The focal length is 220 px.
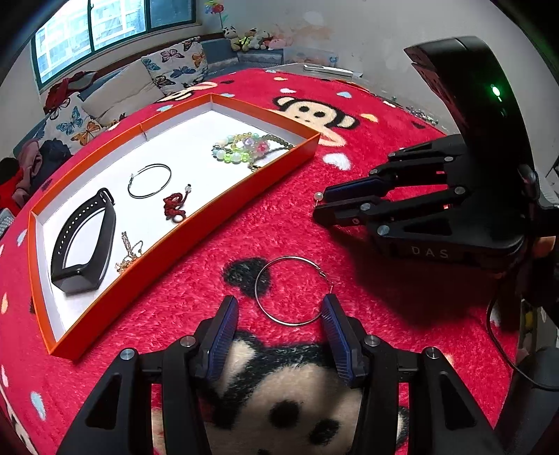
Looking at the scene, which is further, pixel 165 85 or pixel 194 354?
pixel 165 85

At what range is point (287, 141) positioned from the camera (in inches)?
9.09

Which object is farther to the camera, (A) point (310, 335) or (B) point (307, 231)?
(B) point (307, 231)

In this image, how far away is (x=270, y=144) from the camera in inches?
8.60

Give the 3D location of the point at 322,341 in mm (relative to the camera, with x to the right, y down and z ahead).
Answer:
(26, 59, 117)

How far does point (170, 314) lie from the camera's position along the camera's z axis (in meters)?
0.119

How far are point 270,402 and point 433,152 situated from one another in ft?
0.662

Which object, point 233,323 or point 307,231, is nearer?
point 233,323

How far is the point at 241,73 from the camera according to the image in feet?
1.360

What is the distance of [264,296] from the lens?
132mm

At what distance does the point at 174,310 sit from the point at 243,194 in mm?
96

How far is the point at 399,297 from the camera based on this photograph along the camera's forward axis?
0.440ft

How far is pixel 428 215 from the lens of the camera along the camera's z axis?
9.0cm

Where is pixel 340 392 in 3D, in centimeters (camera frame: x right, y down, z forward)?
(3.6, 8.7, 10.0)

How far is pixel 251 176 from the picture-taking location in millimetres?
149

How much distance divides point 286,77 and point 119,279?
0.512 meters

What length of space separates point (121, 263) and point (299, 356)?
0.144 m

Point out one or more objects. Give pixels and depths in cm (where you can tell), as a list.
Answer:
- large silver hoop earring [292, 291]
- pearl [317, 196]: 18.4 cm
